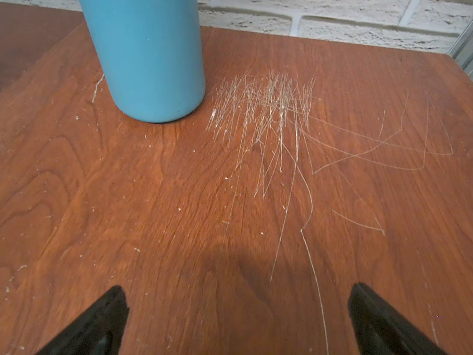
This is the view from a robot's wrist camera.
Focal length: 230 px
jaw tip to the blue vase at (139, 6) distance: 17.9 cm.
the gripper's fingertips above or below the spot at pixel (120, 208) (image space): Below.
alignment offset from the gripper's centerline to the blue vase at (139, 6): Left: 6.5 cm, then up: 11.0 cm.
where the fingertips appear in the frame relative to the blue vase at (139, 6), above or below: Below.
